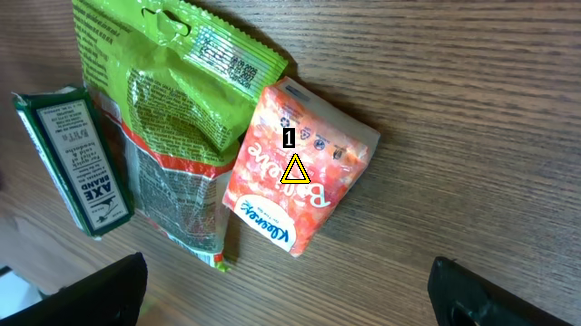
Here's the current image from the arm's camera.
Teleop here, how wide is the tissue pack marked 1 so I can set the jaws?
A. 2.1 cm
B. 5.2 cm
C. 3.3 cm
B
